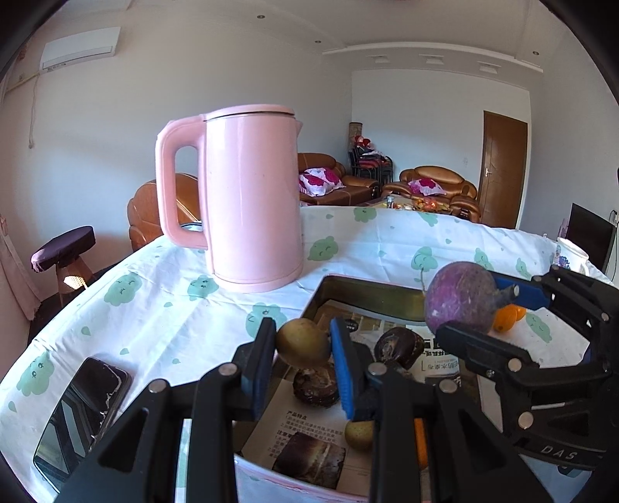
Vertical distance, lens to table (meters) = 0.170
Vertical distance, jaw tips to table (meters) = 0.078
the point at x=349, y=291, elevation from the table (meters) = 0.027
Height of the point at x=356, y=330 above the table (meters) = 0.000
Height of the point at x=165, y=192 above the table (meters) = 0.135
